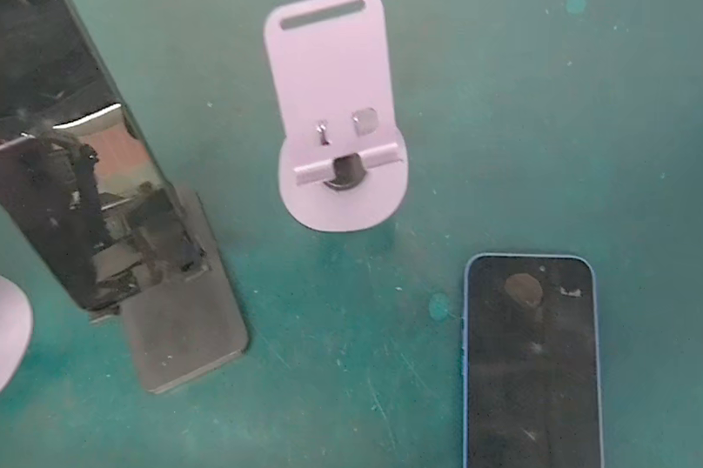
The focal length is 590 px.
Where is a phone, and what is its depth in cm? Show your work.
Location: (530, 296)
Edge pixels: (465, 401), (600, 400)
Apparent size = sqrt((600 - 465)^2 + (401 - 400)^2) = 135 px
True size ≈ 7.1 cm
Distance = focal length * true size / apparent size = 590 * 7.1 / 135 = 31.0 cm
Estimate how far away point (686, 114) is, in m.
0.36
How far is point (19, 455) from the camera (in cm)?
35.5
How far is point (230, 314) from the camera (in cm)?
35.3
